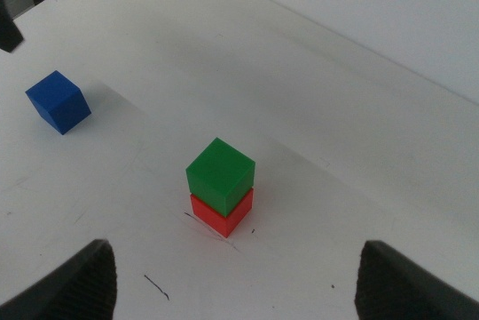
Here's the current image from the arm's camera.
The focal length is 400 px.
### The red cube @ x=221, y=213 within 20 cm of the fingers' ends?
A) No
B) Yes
A

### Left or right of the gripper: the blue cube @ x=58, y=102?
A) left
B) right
A

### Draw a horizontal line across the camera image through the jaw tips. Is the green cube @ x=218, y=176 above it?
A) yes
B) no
A

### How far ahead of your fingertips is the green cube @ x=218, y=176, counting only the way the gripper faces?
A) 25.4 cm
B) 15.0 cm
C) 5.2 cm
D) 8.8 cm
A

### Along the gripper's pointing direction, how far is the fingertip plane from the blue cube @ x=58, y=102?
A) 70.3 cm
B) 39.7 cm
B

